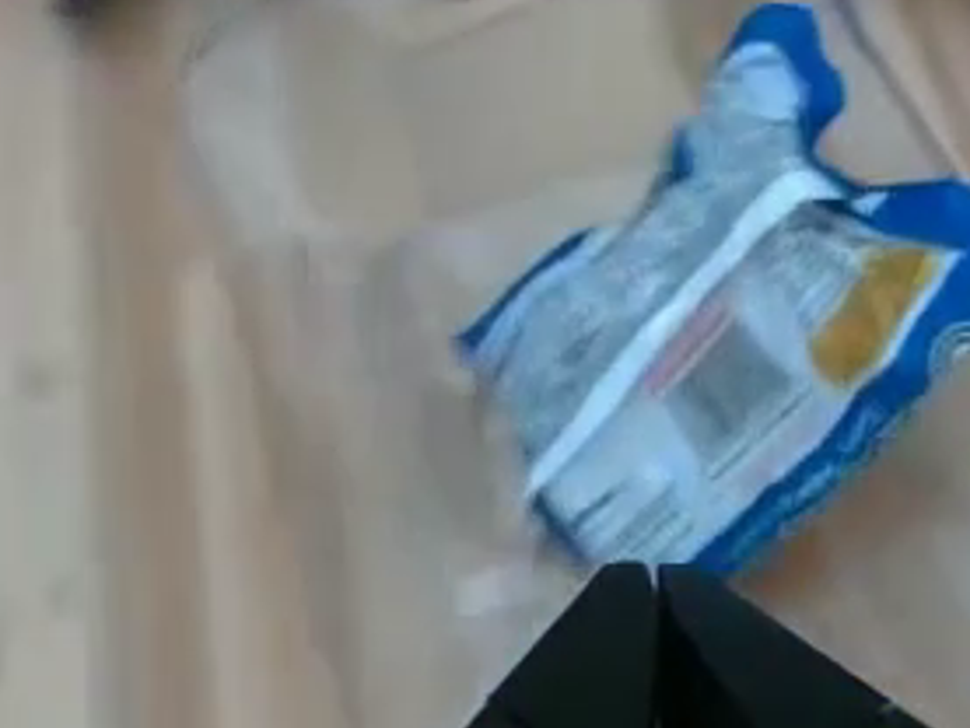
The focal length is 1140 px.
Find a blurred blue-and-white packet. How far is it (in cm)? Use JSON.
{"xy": [726, 355], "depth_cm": 25.9}
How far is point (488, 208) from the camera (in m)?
0.386
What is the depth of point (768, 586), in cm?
32.3
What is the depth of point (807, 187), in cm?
25.9
